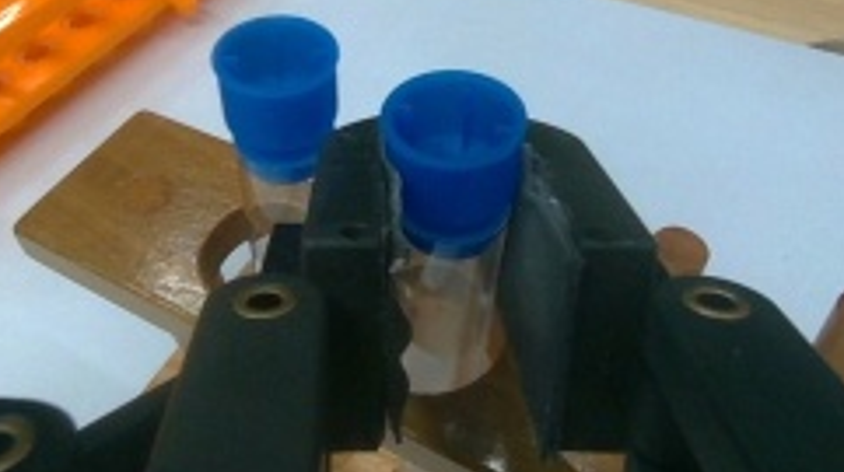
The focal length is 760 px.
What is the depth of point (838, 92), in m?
0.25
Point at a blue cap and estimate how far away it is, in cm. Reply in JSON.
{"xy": [274, 54], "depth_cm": 8.6}
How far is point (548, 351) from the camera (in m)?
0.08
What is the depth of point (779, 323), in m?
0.07
